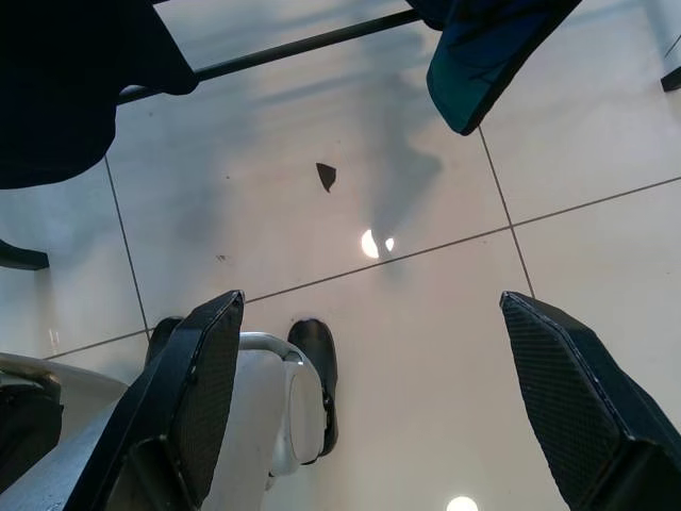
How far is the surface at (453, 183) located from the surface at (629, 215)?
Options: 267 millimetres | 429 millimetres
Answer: 267 millimetres
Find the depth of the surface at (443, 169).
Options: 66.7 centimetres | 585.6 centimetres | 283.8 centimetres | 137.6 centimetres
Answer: 66.7 centimetres
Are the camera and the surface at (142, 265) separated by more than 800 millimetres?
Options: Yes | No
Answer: No
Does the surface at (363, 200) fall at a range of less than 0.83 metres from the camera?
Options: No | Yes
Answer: Yes
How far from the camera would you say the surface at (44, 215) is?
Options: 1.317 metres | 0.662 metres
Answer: 0.662 metres
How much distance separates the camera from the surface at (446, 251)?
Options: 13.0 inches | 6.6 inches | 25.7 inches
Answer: 25.7 inches
